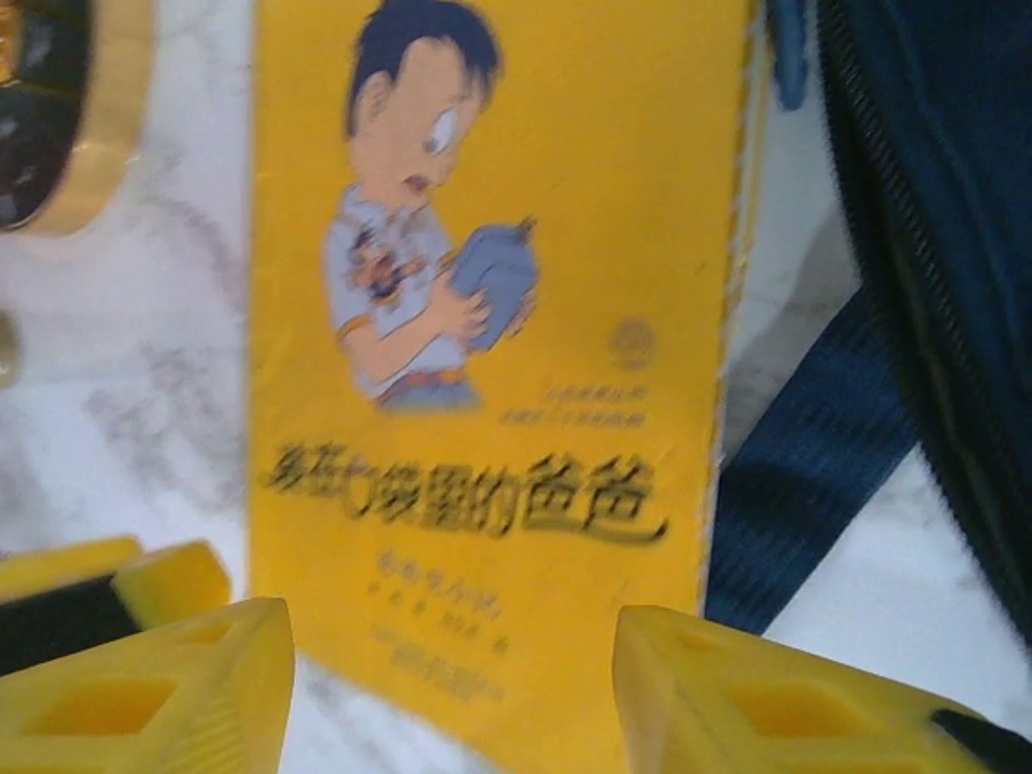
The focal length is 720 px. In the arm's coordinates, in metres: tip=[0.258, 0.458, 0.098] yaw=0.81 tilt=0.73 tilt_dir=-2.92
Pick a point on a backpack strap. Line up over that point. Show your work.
Backpack strap: at (796, 486)
Where the gripper would land: (635, 535)
Gap right in the picture ≈ 0.025 m
Gap up in the picture ≈ 0.010 m
Picture right, in the arm's axes = (cos(yaw), sin(yaw)) = (cos(0.81), sin(0.81)) = (0.689, 0.724)
Picture up, in the arm's axes = (-sin(yaw), cos(yaw)) = (-0.724, 0.689)
Move = gap right * picture right + gap up * picture up = 0.025 * (0.689, 0.724) + 0.010 * (-0.724, 0.689) = (0.010, 0.025) m
Target = tip + move = (0.258, 0.458) + (0.010, 0.025) = (0.268, 0.483) m
Length of the move = sqrt(0.010^2 + 0.025^2) = 0.027 m
Lined up to begin with (within 0.02 m)? 0.027 >= 0.02, so no
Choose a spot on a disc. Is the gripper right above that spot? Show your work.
Disc: at (42, 68)
Where the gripper would land: (635, 535)
Gap right in the picture ≈ -0.231 m
Gap up in the picture ≈ 0.138 m
Picture right, in the arm's axes = (cos(yaw), sin(yaw)) = (cos(0.81), sin(0.81)) = (0.689, 0.724)
Picture up, in the arm's axes = (-sin(yaw), cos(yaw)) = (-0.724, 0.689)
Move = gap right * picture right + gap up * picture up = -0.231 * (0.689, 0.724) + 0.138 * (-0.724, 0.689) = (-0.259, -0.072) m
Target = tip + move = (0.258, 0.458) + (-0.259, -0.072) = (-0.001, 0.386) m
Length of the move = sqrt((-0.259)^2 + (-0.072)^2) = 0.269 m
Lined up (within 0.02 m)? 0.269 >= 0.02, so no
